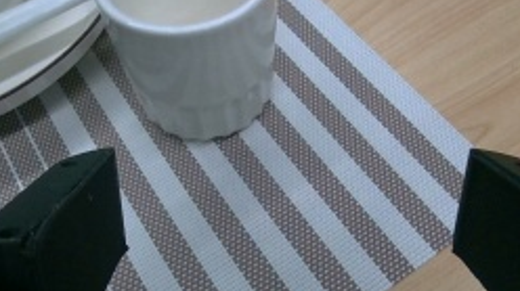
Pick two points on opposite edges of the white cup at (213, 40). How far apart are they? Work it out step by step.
Physical size ≈ 5.8 cm
Edges: (112, 40), (273, 40)
Apparent size = 273 − 112 = 161 px
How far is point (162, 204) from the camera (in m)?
0.191
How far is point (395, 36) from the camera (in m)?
0.231
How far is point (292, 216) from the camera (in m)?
0.187
